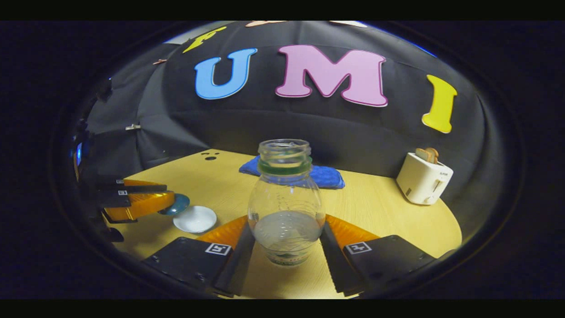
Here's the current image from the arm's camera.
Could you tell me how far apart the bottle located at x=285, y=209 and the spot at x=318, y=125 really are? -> 42.3 cm
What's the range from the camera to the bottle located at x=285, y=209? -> 9.2 cm
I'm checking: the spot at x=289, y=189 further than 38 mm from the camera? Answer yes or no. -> Yes
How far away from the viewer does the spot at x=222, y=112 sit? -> 53.5 cm
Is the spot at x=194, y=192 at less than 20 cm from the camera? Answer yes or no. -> No
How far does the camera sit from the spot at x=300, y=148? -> 8.8 cm
